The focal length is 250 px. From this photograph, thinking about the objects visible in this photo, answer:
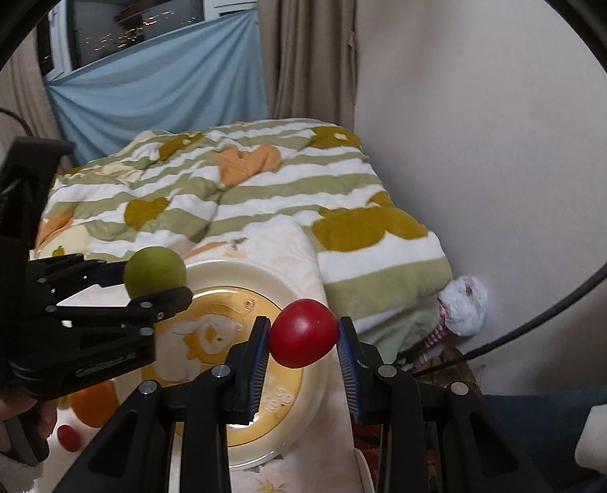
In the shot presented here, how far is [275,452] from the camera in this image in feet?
0.417

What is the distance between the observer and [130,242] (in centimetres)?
56.1

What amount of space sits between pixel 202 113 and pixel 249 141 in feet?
1.852

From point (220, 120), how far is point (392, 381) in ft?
4.872

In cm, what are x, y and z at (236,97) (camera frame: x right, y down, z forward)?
(-37.1, -83.8, 115.9)

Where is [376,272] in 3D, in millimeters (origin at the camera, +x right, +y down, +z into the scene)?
(125, 43, 407)

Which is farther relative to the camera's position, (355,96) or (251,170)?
(355,96)

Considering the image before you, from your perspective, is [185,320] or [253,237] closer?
[185,320]

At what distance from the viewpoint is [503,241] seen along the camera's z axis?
0.435 metres

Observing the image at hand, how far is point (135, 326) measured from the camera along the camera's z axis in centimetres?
9.9

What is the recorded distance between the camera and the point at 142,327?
10.0 cm

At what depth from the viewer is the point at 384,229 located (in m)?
0.432

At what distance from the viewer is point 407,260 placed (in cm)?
40.4

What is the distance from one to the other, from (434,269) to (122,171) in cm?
108.8

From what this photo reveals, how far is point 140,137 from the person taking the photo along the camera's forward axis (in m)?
0.946

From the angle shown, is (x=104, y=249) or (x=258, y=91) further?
(x=258, y=91)

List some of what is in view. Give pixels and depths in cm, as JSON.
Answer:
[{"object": "striped quilt", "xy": [237, 190], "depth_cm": 69.9}, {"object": "small red fruit", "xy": [303, 333], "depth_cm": 10.0}]

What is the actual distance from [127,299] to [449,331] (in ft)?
2.480
